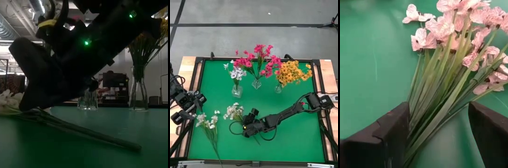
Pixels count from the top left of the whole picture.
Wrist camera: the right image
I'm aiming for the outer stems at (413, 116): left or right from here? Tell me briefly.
Left for the outer stems at (413, 116).

